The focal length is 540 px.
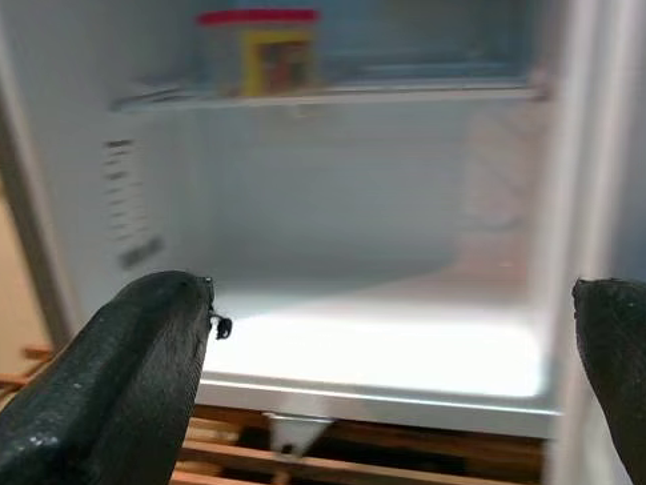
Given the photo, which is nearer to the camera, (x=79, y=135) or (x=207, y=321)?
(x=207, y=321)

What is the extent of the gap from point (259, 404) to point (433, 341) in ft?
0.472

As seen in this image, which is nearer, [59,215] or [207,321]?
[207,321]

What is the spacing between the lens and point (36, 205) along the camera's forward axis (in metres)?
0.398

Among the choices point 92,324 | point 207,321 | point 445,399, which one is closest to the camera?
point 92,324

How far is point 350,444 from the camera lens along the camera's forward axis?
40.2 cm

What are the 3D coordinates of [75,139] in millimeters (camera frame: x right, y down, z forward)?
(-188, -79, 422)

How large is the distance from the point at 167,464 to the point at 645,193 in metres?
0.162

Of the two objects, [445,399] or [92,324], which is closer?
[92,324]

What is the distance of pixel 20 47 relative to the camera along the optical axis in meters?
0.372

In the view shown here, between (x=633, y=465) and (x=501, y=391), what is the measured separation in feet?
0.985

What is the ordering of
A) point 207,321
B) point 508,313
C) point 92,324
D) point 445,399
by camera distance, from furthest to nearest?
point 508,313
point 445,399
point 207,321
point 92,324

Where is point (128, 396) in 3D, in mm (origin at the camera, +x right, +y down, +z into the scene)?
(-24, 19, 67)

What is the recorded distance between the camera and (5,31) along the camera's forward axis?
0.361 metres

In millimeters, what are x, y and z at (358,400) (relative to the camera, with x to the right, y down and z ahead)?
(26, 113, 385)

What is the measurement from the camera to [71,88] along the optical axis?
416 mm

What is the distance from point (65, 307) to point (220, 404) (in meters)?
0.142

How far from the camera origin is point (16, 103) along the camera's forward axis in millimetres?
374

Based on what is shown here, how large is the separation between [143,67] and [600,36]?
383 mm

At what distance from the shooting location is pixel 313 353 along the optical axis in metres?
0.429

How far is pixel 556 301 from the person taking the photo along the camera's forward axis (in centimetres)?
31.8

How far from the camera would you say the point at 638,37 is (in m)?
0.150

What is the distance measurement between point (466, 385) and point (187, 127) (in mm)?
365
